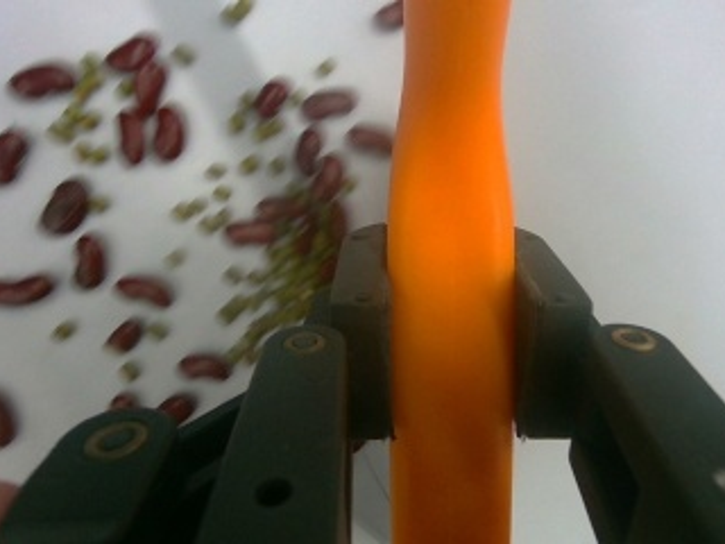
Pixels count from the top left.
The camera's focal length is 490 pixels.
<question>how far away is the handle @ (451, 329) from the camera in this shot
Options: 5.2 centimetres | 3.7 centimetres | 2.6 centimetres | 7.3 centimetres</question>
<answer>7.3 centimetres</answer>
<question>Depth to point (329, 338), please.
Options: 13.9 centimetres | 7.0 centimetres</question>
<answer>7.0 centimetres</answer>
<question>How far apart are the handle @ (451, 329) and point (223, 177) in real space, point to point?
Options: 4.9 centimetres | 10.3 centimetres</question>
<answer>10.3 centimetres</answer>
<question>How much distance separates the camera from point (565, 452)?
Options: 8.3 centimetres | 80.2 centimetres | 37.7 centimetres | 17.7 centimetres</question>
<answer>17.7 centimetres</answer>
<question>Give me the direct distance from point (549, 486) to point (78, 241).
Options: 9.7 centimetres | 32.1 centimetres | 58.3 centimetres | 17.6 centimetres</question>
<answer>17.6 centimetres</answer>
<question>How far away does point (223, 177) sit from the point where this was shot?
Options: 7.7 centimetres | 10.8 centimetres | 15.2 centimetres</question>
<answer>15.2 centimetres</answer>
